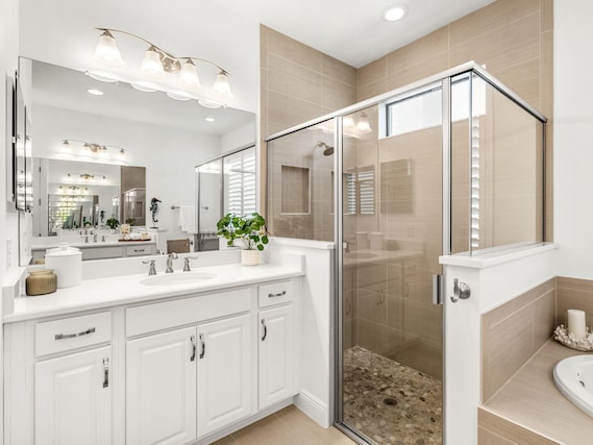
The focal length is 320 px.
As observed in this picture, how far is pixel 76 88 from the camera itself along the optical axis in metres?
1.87

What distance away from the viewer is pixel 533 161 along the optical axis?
1.87m

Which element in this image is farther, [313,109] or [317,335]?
[313,109]

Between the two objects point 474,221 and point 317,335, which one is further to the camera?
point 317,335

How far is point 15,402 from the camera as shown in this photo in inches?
49.4

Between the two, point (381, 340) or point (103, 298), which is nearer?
point (103, 298)

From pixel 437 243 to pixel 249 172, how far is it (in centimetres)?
150

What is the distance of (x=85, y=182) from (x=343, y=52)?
2404 mm

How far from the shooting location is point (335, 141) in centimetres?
200

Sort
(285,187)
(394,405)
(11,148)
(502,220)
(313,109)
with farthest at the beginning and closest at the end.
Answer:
(313,109)
(285,187)
(394,405)
(502,220)
(11,148)

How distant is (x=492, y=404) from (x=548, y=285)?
102 centimetres

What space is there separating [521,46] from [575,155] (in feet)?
2.74

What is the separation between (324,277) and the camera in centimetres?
200

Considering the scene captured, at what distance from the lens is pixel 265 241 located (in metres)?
2.30

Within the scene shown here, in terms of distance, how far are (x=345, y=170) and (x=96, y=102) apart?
1.54 m

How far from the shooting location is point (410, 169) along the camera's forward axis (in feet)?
5.83

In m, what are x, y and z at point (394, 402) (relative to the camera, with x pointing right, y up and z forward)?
(0.61, -1.11, 1.92)

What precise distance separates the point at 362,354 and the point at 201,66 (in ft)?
7.42

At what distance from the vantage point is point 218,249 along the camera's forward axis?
238cm

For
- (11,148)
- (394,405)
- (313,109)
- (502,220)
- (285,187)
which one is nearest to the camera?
(11,148)

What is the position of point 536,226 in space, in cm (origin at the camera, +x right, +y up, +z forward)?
(151, -3, 193)

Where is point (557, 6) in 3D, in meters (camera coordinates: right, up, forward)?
(1.66, 1.37, 1.94)

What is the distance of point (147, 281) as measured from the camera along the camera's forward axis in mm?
1901
